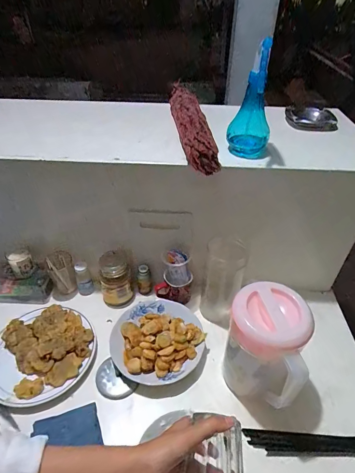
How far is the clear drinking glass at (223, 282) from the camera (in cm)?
66.7
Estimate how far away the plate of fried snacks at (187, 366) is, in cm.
64.8
